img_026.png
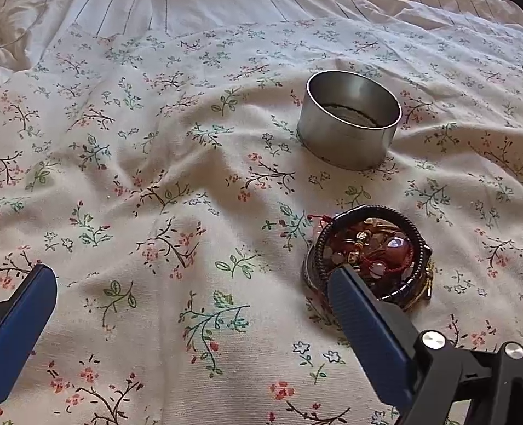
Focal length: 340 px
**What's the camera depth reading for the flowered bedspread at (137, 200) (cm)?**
Somewhere near 27.8 cm.

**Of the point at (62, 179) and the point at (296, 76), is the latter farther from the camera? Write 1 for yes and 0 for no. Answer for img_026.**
1

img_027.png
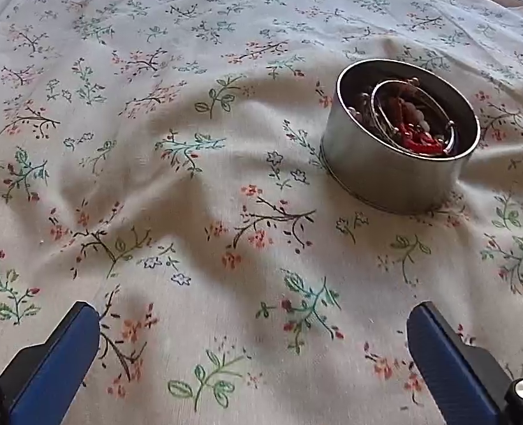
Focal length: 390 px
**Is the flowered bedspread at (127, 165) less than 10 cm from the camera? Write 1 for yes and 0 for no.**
0

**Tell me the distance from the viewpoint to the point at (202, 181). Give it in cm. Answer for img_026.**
Looks like 28.5 cm.

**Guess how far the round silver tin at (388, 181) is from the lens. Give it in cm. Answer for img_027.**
Approximately 21.8 cm.

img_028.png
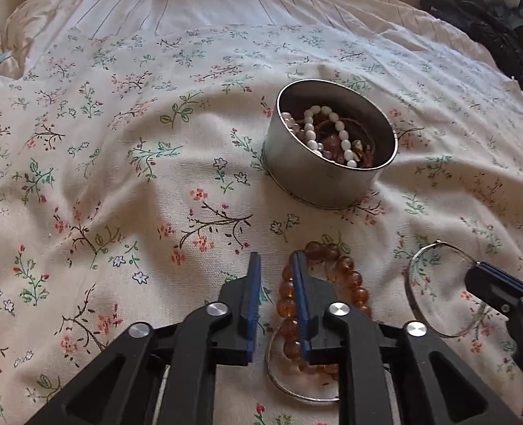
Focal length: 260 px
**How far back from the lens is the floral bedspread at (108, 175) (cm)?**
The floral bedspread at (108, 175) sits about 17.4 cm away.

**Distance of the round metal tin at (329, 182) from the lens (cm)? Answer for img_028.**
Maybe 16.2 cm.

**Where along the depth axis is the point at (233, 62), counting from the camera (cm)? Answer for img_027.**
31.5 cm.

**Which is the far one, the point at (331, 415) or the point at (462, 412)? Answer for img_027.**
The more distant is the point at (331, 415).

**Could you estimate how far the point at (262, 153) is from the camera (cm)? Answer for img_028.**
Somewhere near 20.1 cm.

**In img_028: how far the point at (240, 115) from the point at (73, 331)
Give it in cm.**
It comes to 20.8 cm.

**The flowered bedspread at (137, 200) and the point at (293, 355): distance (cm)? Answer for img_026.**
About 18.7 cm.

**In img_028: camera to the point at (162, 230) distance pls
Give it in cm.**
About 14.7 cm.

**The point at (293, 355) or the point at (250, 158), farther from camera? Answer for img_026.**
Looks like the point at (250, 158).

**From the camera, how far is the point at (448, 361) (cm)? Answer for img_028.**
About 4.8 cm from the camera.

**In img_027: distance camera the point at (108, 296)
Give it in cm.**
I'd say 17.3 cm.

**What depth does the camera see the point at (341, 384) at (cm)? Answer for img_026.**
It's roughly 15.5 cm from the lens.

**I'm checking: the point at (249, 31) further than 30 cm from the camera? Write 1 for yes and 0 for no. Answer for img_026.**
1

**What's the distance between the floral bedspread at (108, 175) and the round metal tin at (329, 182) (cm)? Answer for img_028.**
That's roughly 16.6 cm.

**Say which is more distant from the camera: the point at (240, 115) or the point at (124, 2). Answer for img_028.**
The point at (124, 2) is the more distant one.

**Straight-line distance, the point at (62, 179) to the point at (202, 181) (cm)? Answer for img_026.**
Somewhere around 12.5 cm.

